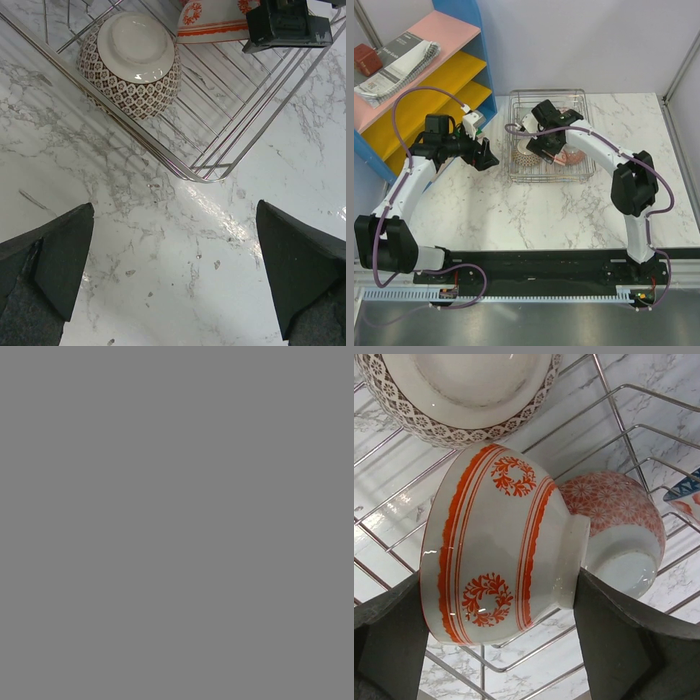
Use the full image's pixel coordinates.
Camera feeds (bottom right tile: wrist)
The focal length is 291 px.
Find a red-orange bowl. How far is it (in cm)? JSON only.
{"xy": [496, 550], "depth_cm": 11.3}
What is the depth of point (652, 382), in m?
0.22
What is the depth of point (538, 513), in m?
0.12
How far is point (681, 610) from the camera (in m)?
0.37
